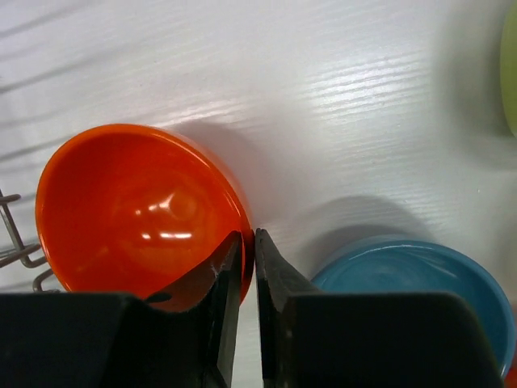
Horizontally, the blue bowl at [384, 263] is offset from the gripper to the right.
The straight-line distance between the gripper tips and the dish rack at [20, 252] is 159 mm.
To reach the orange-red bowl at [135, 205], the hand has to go left.
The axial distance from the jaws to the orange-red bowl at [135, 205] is 30 mm.
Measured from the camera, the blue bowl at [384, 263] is 181 mm away.
